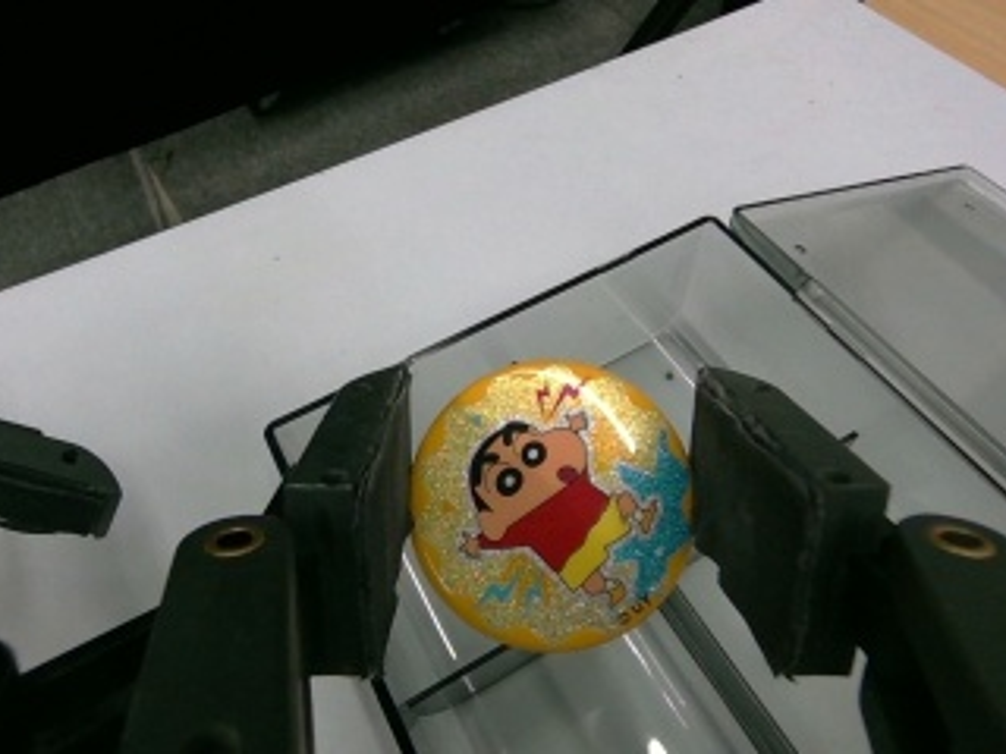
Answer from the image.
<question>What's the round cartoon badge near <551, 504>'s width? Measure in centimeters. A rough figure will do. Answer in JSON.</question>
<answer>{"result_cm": 4}</answer>
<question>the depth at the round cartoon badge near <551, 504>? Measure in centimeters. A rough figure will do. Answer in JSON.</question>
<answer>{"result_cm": 9}</answer>
